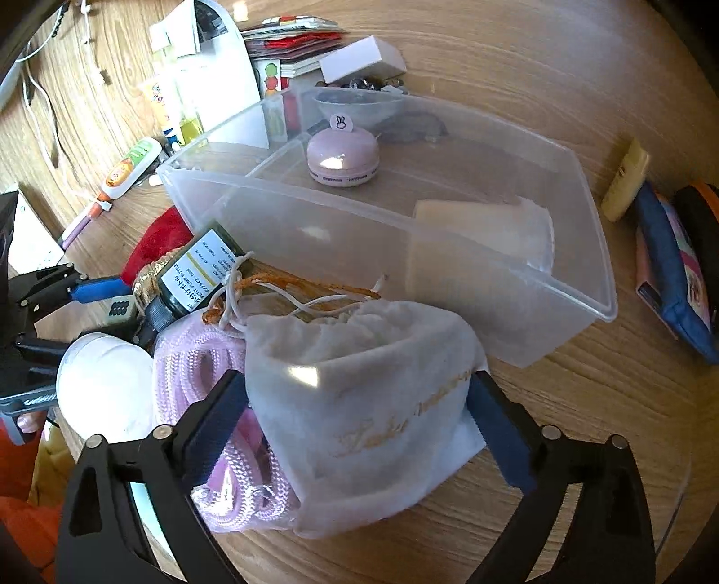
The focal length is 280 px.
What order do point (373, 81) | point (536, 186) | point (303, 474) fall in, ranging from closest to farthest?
1. point (303, 474)
2. point (536, 186)
3. point (373, 81)

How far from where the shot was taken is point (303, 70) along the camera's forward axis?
0.218 metres

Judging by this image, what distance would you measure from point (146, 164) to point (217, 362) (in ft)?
1.201

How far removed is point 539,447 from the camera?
5.7cm

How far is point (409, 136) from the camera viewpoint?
20.7 cm

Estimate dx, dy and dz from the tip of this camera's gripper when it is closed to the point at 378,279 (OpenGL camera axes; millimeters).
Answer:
(10, 46, -7)

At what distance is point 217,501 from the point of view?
0.083 m

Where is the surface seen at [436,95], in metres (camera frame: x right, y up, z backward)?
(0.097, 0.244, -0.257)

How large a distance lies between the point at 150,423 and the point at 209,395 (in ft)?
0.210

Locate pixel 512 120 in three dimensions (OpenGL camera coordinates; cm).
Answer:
(18.2, 20.7, -23.4)

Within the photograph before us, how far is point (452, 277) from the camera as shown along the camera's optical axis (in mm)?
108

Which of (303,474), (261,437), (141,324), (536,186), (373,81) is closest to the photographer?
(303,474)

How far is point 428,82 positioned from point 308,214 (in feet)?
0.916

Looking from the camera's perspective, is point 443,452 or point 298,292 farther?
point 298,292

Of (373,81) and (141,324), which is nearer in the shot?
(141,324)

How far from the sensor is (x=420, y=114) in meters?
0.185

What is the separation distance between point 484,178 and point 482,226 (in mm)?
134

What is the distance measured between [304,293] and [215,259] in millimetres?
55

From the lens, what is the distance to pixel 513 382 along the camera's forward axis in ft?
0.434

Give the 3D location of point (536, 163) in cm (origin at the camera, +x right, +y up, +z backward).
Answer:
(14.5, 10.8, -16.8)

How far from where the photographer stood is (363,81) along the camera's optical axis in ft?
0.744

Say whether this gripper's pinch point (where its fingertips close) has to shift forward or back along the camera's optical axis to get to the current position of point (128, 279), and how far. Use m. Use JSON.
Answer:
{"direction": "forward", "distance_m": 0.037}

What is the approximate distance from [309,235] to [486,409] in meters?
0.108

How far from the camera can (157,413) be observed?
102 millimetres

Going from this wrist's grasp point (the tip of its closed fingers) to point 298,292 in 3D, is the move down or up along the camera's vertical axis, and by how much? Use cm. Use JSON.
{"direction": "up", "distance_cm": 4.0}

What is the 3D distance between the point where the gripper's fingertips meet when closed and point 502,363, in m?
0.083

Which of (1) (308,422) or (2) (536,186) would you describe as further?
(2) (536,186)
